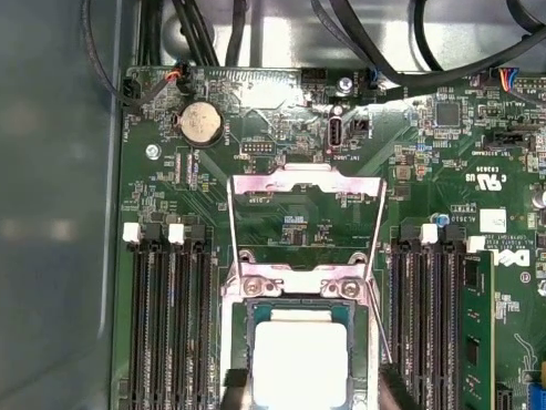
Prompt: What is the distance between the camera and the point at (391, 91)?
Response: Looks like 21.9 cm.

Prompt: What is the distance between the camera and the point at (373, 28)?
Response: Looks like 23.5 cm.

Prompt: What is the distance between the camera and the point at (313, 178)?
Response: Looks like 21.4 cm.

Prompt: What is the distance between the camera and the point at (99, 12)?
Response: Looks like 19.8 cm.

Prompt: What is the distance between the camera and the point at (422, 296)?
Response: Looks like 20.8 cm.

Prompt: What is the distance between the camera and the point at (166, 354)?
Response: Looks like 21.2 cm.

